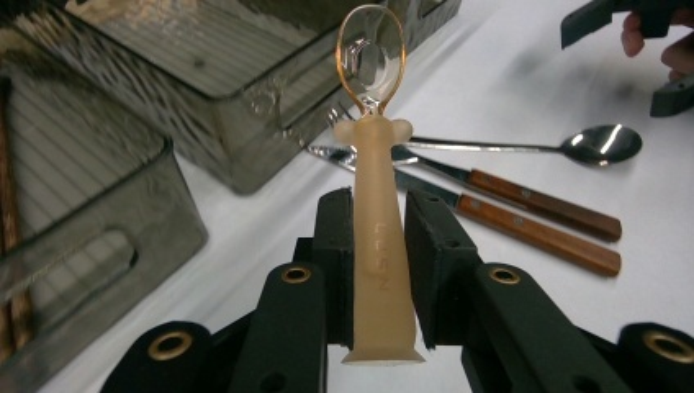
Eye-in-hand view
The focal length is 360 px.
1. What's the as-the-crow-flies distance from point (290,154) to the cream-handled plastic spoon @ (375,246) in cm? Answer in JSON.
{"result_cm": 16.2}
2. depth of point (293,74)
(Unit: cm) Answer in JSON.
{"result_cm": 19.2}
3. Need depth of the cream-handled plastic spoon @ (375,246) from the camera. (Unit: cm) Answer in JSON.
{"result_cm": 8.6}
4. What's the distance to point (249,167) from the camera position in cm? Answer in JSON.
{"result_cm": 20.7}
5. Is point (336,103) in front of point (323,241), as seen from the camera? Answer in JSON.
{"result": false}
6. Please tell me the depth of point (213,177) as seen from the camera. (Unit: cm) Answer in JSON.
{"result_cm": 23.0}
